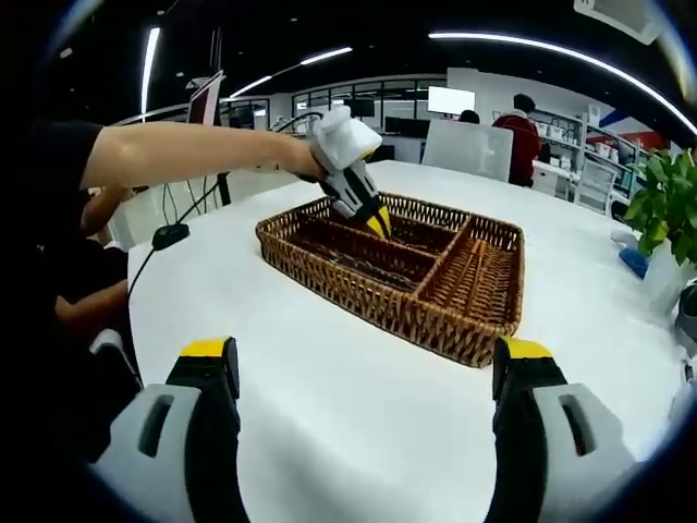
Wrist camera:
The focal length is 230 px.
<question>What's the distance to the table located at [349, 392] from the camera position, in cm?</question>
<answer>15.8 cm.</answer>
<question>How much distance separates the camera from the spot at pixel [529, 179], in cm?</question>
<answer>159.1 cm.</answer>
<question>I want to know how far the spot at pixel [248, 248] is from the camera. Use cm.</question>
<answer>36.2 cm.</answer>
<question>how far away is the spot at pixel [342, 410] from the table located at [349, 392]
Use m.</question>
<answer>0.017 m.</answer>
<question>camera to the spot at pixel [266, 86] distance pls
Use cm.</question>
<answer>445.7 cm.</answer>
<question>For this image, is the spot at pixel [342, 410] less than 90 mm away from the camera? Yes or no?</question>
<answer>No.</answer>
